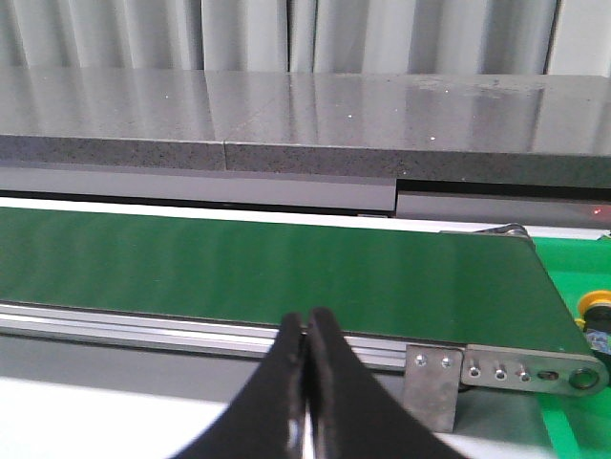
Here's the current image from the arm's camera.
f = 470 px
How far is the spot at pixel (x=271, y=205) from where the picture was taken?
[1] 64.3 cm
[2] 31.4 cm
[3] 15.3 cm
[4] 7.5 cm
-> 1
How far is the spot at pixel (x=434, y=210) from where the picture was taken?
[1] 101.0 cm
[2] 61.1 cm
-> 2
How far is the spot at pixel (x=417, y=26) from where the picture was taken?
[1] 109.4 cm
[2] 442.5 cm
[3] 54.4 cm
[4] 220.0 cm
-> 1
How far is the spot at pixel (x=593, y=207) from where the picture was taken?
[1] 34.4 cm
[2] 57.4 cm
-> 2
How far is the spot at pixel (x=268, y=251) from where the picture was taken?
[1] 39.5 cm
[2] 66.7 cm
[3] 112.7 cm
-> 1
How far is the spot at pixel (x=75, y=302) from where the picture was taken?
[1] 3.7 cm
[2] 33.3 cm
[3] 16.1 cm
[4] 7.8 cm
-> 2
